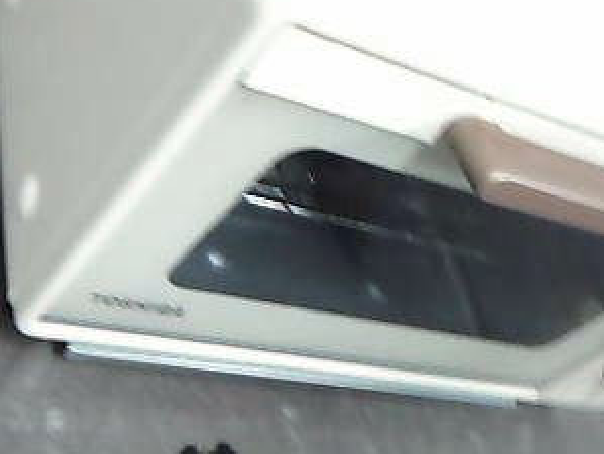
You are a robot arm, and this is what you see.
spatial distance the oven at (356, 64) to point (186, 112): 5 cm.
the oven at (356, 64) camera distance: 26 cm.
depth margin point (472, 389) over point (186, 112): 23 cm.
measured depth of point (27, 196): 35 cm.
